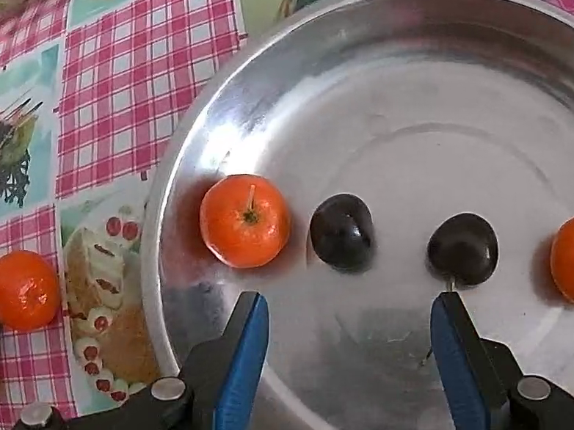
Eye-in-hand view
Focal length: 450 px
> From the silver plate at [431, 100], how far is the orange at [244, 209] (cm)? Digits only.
10.0
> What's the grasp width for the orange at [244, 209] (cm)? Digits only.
3.5
